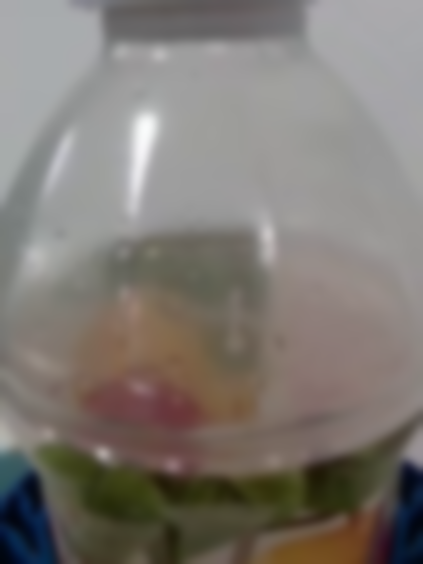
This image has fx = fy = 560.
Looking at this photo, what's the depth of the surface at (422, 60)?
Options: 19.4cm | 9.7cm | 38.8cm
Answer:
19.4cm
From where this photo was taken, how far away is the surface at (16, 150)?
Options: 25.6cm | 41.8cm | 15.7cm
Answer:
41.8cm
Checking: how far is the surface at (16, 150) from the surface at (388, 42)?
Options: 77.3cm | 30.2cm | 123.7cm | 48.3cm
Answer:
30.2cm
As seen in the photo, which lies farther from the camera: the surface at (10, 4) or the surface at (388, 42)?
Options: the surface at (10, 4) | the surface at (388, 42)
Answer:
the surface at (10, 4)
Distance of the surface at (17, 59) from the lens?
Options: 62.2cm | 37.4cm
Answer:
37.4cm
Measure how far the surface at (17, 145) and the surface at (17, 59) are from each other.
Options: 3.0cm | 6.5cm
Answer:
6.5cm
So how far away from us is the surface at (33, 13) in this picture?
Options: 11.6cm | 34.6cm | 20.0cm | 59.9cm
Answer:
34.6cm
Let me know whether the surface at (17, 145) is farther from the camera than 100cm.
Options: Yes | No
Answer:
No
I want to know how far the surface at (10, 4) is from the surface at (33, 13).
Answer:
2.8cm
